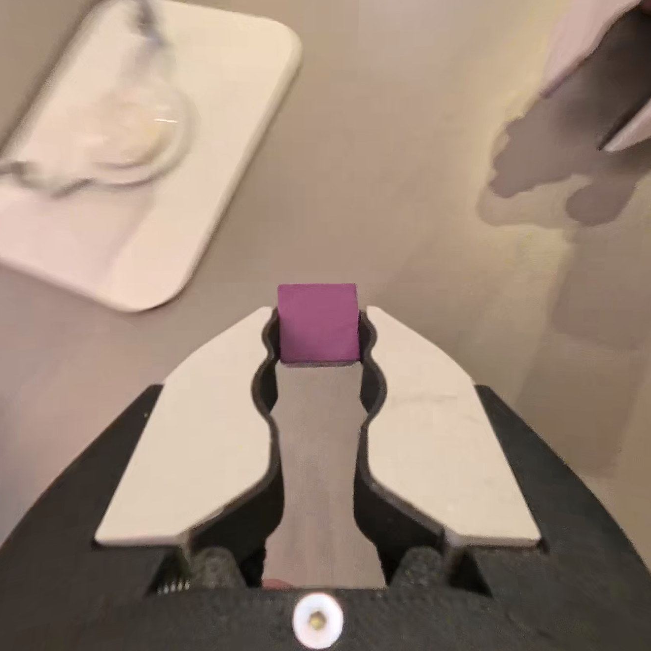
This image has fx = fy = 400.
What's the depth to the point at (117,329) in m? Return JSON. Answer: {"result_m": 0.239}
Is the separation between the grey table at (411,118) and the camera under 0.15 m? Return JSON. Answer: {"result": false}
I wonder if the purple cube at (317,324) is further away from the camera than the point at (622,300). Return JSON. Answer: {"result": false}
